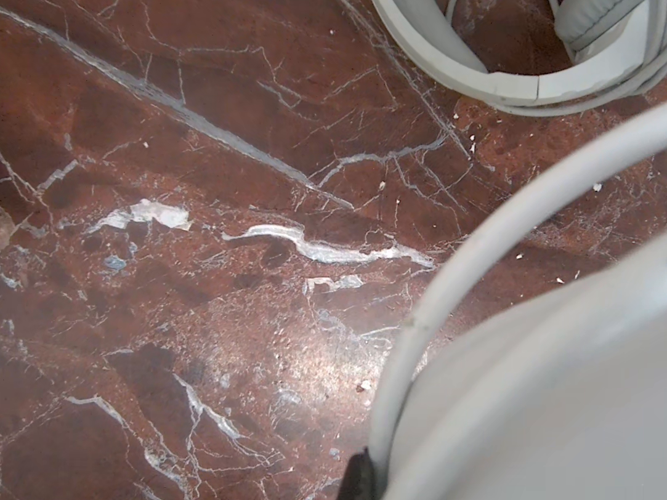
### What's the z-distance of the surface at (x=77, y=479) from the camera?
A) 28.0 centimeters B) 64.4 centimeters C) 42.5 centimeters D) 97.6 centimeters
A

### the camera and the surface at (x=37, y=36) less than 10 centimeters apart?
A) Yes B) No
B

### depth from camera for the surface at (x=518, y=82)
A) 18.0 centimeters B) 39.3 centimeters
A

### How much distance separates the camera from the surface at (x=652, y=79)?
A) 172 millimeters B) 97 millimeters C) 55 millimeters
A

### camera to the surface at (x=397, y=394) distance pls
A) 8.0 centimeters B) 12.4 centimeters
A

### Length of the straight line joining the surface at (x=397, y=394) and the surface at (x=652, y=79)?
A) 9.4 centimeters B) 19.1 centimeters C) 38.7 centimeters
B

